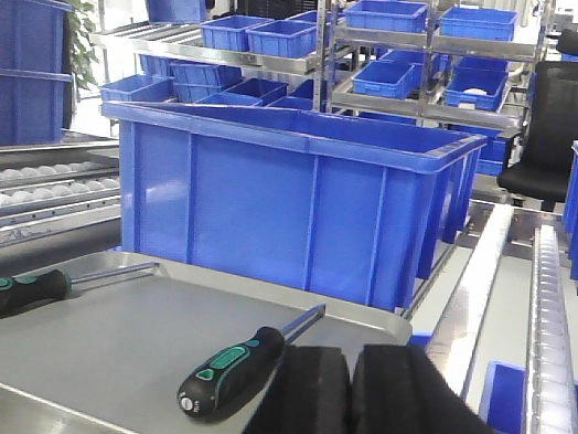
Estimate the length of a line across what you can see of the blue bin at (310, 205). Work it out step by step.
Actual span ≈ 32.9 cm
Edge pixels: (121, 179), (431, 222)
Span in pixels = √((431 − 121)² + (222 − 179)²) = 313 px
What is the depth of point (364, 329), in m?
0.496
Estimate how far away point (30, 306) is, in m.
0.459
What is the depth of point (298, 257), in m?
0.535
